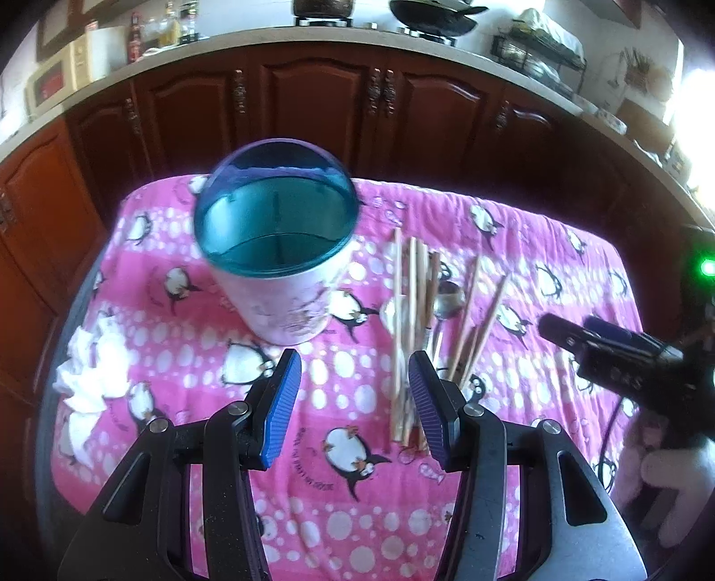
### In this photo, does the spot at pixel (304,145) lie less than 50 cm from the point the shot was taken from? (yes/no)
yes

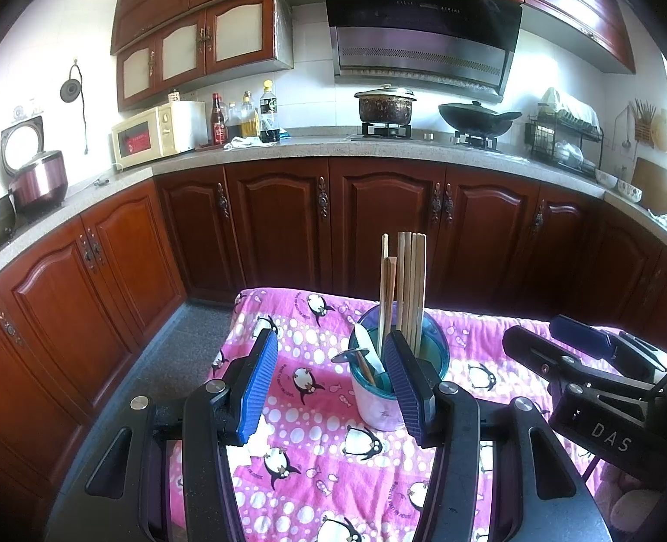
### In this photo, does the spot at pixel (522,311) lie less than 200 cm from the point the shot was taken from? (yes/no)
yes

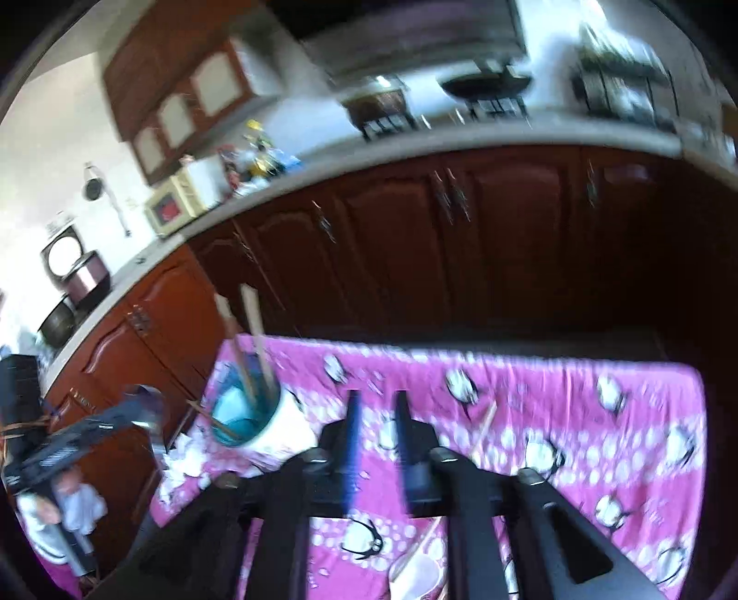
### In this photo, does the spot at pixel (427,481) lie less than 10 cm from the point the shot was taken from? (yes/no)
yes

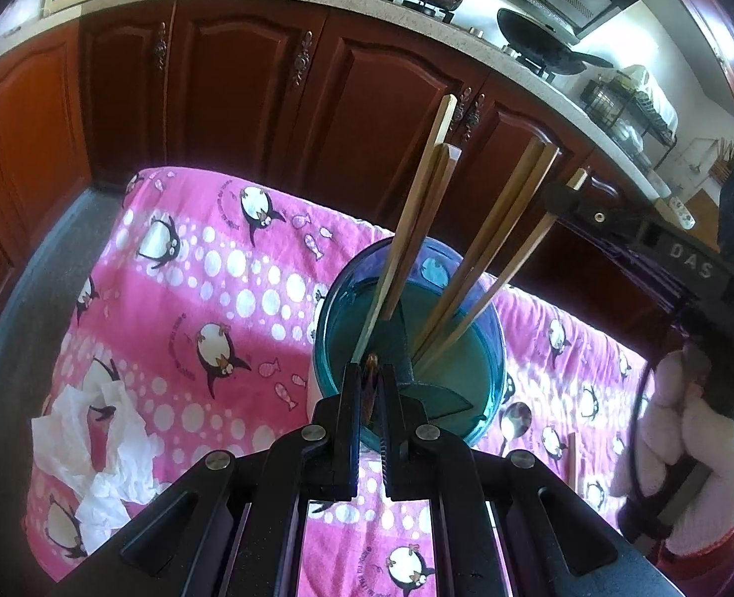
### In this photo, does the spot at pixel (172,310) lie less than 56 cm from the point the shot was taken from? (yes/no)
yes

